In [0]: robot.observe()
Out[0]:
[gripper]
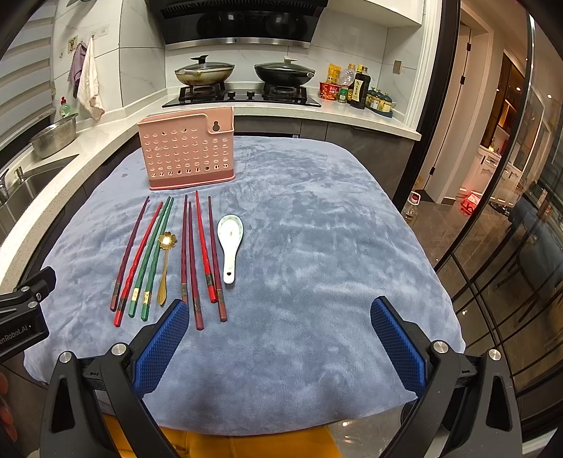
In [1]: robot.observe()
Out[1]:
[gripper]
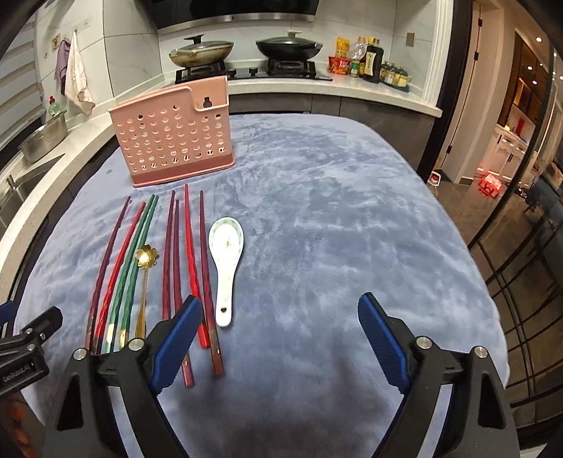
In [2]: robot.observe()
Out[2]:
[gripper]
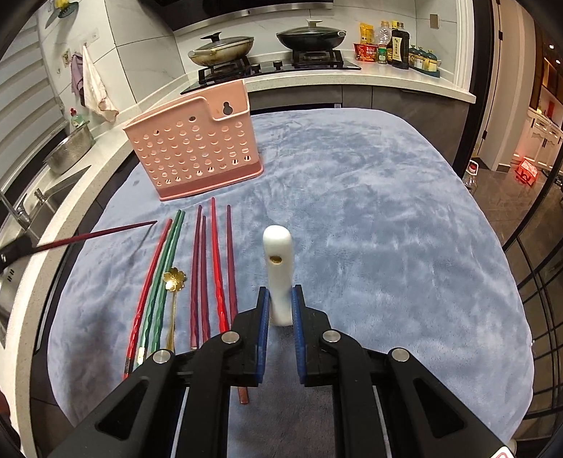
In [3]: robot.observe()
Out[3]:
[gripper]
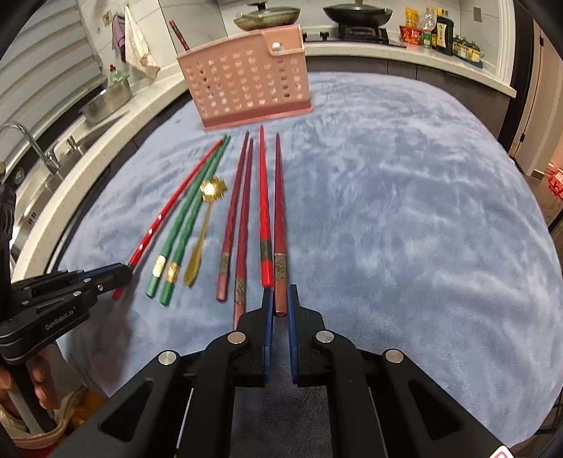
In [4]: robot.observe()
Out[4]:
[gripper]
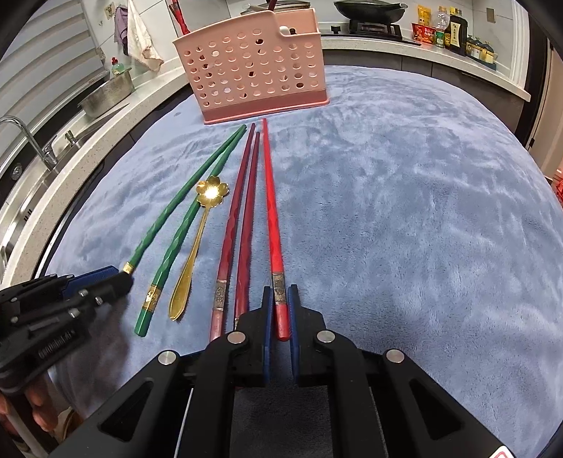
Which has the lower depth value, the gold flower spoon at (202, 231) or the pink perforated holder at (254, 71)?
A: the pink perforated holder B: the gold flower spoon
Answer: B: the gold flower spoon
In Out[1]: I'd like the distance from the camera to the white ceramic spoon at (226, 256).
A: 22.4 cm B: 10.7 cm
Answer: A: 22.4 cm
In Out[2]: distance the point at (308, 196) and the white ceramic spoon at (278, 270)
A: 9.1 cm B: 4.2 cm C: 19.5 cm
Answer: C: 19.5 cm
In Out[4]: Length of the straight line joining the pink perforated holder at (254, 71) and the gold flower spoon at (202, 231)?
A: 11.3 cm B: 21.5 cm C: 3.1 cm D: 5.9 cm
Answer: B: 21.5 cm
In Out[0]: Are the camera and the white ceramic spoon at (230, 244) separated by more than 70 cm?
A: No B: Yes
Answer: A: No
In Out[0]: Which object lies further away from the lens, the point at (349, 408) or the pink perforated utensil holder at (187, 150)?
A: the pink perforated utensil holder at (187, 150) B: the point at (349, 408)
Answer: A: the pink perforated utensil holder at (187, 150)
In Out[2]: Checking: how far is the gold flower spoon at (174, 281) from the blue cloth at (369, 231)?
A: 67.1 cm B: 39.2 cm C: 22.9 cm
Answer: C: 22.9 cm
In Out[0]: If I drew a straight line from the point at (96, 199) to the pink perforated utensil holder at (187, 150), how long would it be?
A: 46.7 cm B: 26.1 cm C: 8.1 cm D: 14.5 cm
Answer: B: 26.1 cm
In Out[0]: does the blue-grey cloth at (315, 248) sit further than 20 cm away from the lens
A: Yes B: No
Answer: A: Yes
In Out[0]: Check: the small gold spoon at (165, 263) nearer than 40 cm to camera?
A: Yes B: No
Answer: A: Yes
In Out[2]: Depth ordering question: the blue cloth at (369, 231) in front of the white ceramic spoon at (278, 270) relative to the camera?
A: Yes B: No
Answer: B: No
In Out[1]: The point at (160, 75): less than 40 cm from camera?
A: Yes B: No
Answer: B: No
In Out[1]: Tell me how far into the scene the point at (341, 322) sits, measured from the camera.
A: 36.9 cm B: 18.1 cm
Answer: B: 18.1 cm
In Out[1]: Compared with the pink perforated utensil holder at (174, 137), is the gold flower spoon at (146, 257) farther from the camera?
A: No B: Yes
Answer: A: No
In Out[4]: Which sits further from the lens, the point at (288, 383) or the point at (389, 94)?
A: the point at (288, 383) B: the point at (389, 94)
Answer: B: the point at (389, 94)
